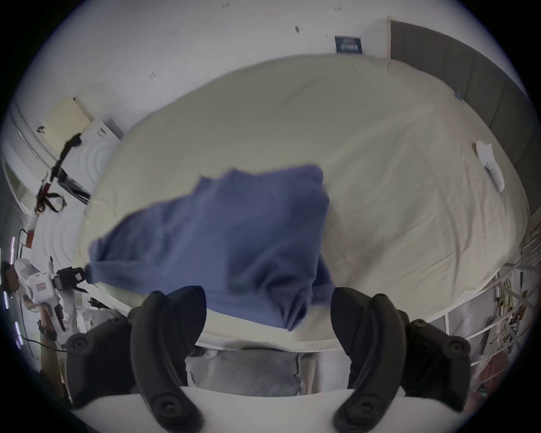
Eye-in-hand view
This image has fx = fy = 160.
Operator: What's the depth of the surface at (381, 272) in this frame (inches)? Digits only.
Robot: 5.7
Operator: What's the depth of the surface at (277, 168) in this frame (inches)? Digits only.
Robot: 9.4
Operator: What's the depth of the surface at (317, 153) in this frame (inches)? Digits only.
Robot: 9.1
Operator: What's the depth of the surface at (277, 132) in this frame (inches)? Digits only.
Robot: 10.7
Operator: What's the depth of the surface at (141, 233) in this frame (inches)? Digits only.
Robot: 9.8
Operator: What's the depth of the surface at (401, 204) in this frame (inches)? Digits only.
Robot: 6.5
